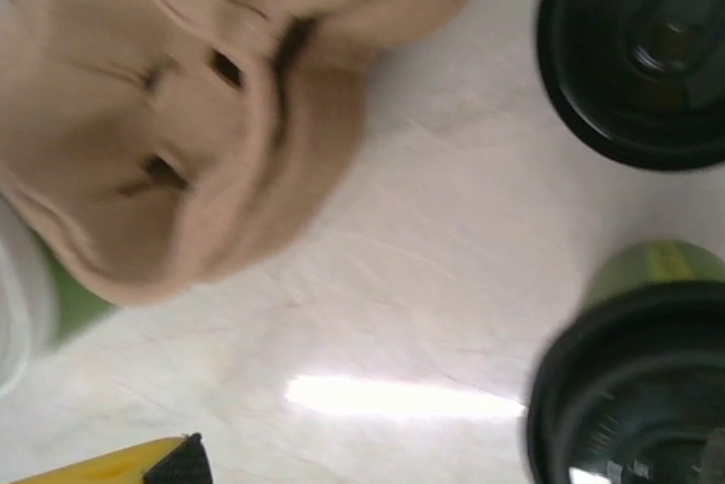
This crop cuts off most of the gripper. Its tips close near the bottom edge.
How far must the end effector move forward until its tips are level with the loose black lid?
About 13.3 cm.

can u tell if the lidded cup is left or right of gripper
Right.

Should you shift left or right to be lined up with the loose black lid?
Right.

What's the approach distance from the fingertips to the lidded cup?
About 4.1 cm.

